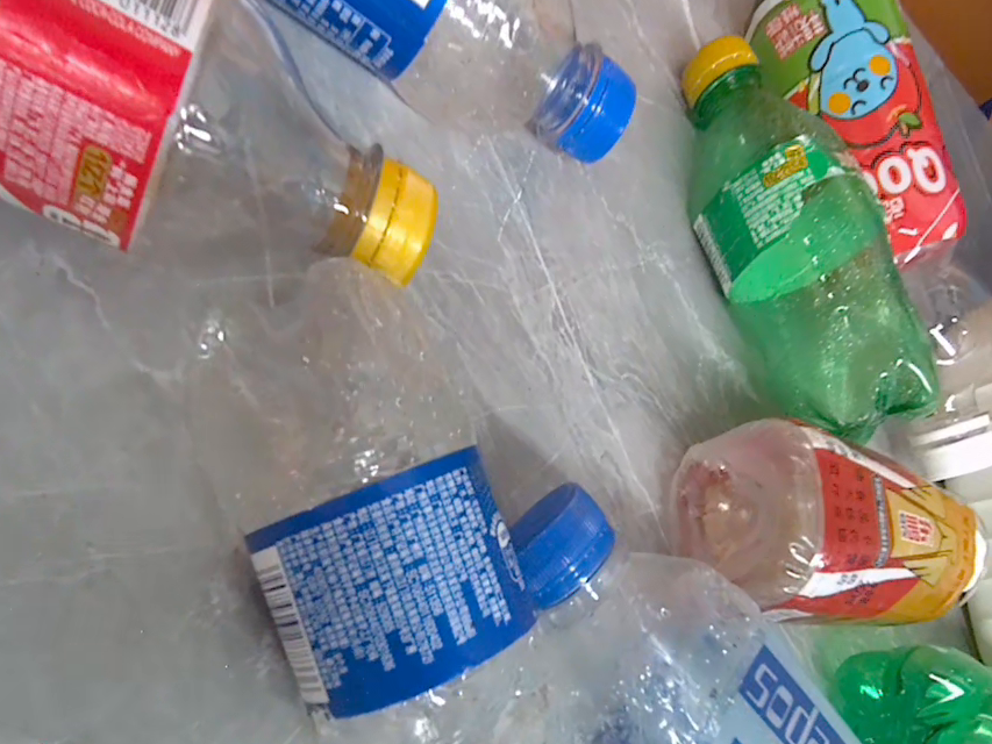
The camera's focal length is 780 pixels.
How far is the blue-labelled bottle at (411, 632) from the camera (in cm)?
16.6
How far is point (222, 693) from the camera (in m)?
0.188
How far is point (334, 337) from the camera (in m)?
0.160
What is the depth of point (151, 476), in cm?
19.0
